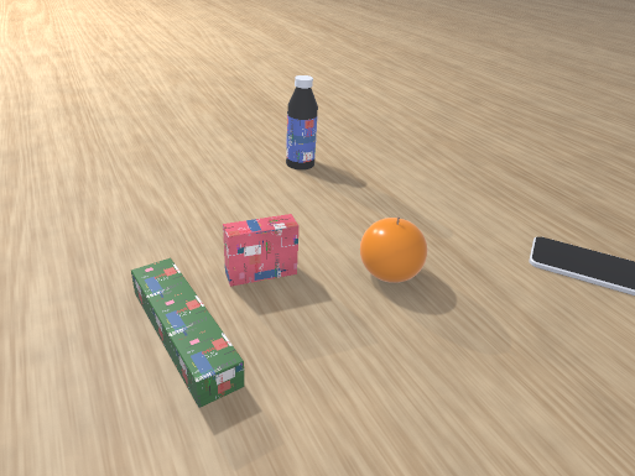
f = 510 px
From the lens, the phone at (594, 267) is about 69.4 cm away.
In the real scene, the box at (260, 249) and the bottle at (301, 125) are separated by 32.1 cm, point to point.
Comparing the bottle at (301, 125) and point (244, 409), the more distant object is the bottle at (301, 125).
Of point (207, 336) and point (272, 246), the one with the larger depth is point (272, 246).
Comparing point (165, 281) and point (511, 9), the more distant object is point (511, 9).
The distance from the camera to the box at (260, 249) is 61.4 cm.
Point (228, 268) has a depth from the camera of 62.0 cm.
